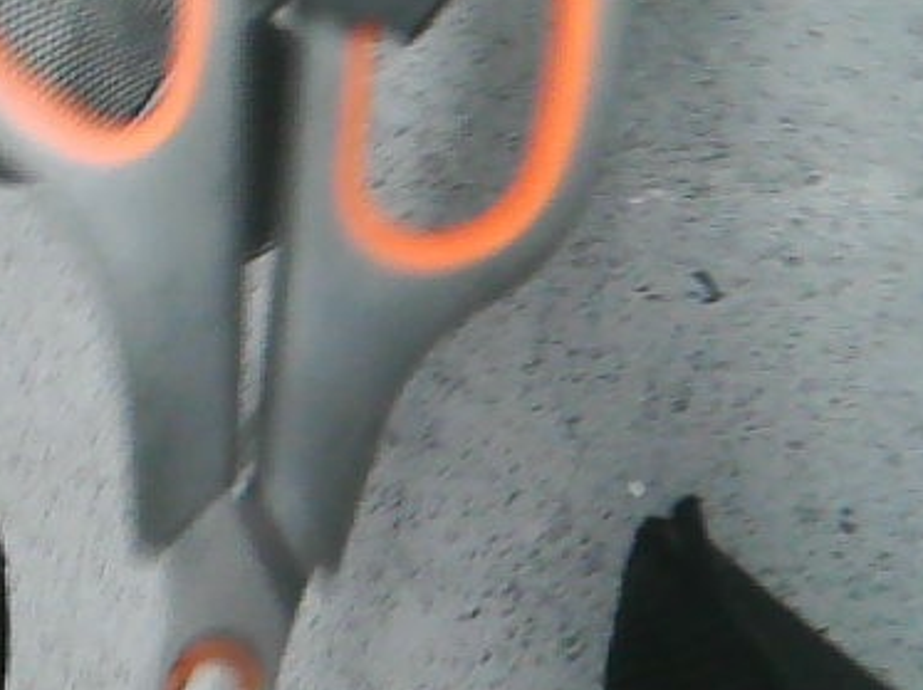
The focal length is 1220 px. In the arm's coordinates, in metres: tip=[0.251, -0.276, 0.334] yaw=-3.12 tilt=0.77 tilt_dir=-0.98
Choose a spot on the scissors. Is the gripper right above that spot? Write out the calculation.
Scissors: at (142, 147)
Where the gripper would land: (684, 606)
Offset right in the image ≈ -0.016 m
Offset up in the image ≈ 0.044 m
Image right, in the arm's axes = (cos(yaw), sin(yaw)) = (cos(-3.12), sin(-3.12)) = (-1.000, -0.022)
Image up, in the arm's axes = (-sin(yaw), cos(yaw)) = (0.022, -1.000)
Move = offset right × image right + offset up × image up = -0.016 × (-1.000, -0.022) + 0.044 × (0.022, -1.000) = (0.017, -0.044) m
New position = tip + move = (0.251, -0.276) + (0.017, -0.044) = (0.268, -0.320) m
Distance to move = √(0.017² + (-0.044)²) = 0.047 m
Lined up (within 0.02 m)? 0.047 ≥ 0.02, so no
